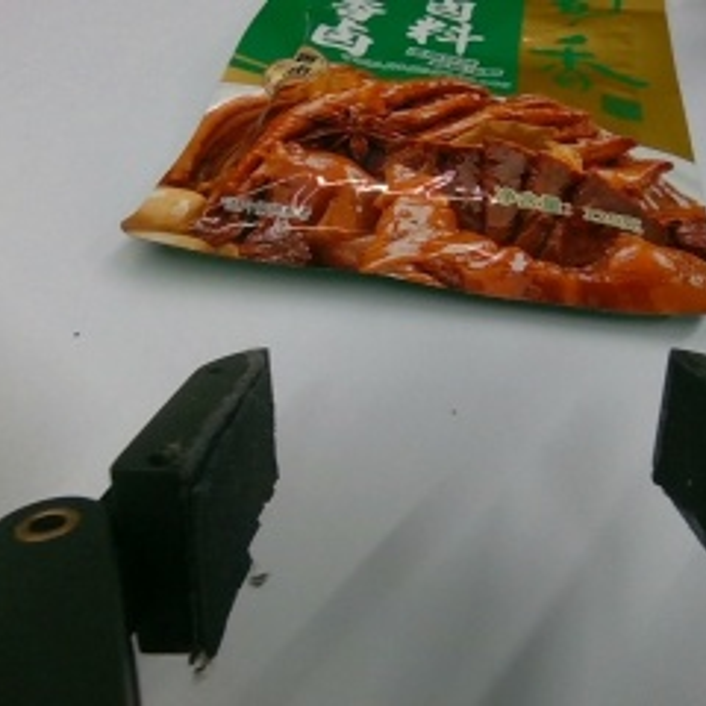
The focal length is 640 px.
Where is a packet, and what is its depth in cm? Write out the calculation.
Position in the image: (439, 142)
Endpoints: (177, 157), (689, 157)
Span in pixels = 689 - 177 = 512 px
True span ≈ 16.6 cm
Depth = focal length · true span / span in pixels = 640 · 16.6 / 512 = 20.8 cm
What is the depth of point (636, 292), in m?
0.167
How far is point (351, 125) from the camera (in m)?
0.204
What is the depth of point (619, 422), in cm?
15.3
